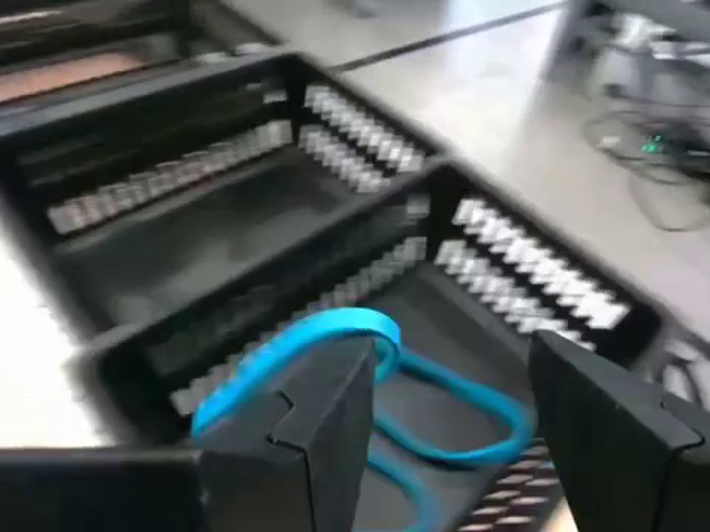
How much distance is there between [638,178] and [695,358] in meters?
0.91

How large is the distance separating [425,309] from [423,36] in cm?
278.9

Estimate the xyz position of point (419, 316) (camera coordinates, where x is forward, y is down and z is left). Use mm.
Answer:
(207, 22, -29)

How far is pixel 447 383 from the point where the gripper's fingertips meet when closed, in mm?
82

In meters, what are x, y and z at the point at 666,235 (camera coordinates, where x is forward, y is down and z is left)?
(1.722, -0.118, -1.206)

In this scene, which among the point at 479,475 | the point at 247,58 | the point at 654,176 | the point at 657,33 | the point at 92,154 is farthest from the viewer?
the point at 657,33

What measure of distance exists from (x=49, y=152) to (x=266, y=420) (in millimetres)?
184

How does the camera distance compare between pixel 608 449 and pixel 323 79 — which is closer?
pixel 608 449

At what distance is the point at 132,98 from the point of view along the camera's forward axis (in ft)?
0.69

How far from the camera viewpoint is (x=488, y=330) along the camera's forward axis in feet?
0.67

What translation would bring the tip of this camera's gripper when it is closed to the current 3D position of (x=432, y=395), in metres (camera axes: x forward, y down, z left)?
(0.075, 0.031, -0.008)

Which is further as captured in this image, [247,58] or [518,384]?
[247,58]

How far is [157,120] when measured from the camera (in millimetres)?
221

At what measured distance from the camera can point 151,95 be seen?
21.4 cm

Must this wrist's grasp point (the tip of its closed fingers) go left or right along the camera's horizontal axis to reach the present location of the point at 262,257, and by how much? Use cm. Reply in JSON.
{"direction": "left", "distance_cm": 5.1}

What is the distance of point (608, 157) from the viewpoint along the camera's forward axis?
204.4 centimetres

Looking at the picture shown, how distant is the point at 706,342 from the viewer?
4.603ft

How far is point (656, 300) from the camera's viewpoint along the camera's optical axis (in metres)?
0.16

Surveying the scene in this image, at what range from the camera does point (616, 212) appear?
5.881 ft

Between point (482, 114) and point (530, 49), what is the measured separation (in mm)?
871

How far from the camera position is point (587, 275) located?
0.17m

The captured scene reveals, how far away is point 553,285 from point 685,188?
7.374ft

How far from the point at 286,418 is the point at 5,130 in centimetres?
18.5

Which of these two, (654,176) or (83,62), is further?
(654,176)

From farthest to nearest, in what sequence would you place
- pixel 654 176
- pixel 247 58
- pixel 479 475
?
1. pixel 654 176
2. pixel 247 58
3. pixel 479 475

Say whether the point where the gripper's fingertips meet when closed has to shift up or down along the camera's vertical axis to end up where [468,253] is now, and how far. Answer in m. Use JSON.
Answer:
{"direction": "up", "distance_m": 0.025}

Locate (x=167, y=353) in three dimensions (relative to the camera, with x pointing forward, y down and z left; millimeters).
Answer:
(147, 26, 55)
